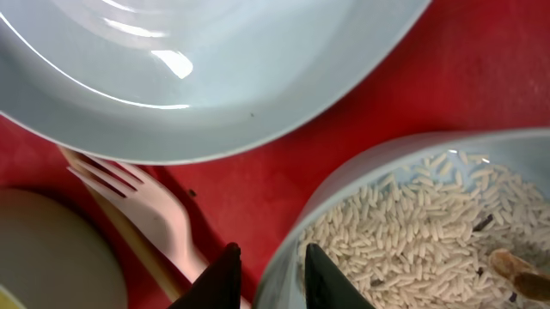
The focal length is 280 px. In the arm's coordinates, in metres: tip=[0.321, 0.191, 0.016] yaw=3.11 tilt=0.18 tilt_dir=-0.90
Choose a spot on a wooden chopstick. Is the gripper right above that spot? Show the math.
Wooden chopstick: at (140, 245)
Going straight down, the gripper lands at: (278, 220)
Gap right in the picture ~ -0.063 m
Gap up in the picture ~ -0.016 m
Picture right, in the arm's axes = (cos(yaw), sin(yaw)) = (cos(3.11), sin(3.11)) = (-1.000, 0.032)
Picture up, in the arm's axes = (-sin(yaw), cos(yaw)) = (-0.032, -1.000)
Move = gap right * picture right + gap up * picture up = -0.063 * (-1.000, 0.032) + (-0.016) * (-0.032, -1.000) = (0.064, 0.014) m
New position = tip + move = (0.321, 0.191) + (0.064, 0.014) = (0.385, 0.205) m
Length of the move = sqrt(0.064**2 + 0.014**2) = 0.066 m
Lined up (within 0.02 m)? 0.066 >= 0.02, so no
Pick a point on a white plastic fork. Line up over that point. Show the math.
White plastic fork: at (149, 205)
Going straight down, the gripper lands at: (278, 220)
Gap right in the picture ~ -0.056 m
Gap up in the picture ~ 0.004 m
Picture right, in the arm's axes = (cos(yaw), sin(yaw)) = (cos(3.11), sin(3.11)) = (-1.000, 0.032)
Picture up, in the arm's axes = (-sin(yaw), cos(yaw)) = (-0.032, -1.000)
Move = gap right * picture right + gap up * picture up = -0.056 * (-1.000, 0.032) + 0.004 * (-0.032, -1.000) = (0.056, -0.006) m
New position = tip + move = (0.321, 0.191) + (0.056, -0.006) = (0.377, 0.185) m
Length of the move = sqrt(0.056**2 + (-0.006)**2) = 0.056 m
Already lined up (within 0.02 m)? 0.056 >= 0.02, so no
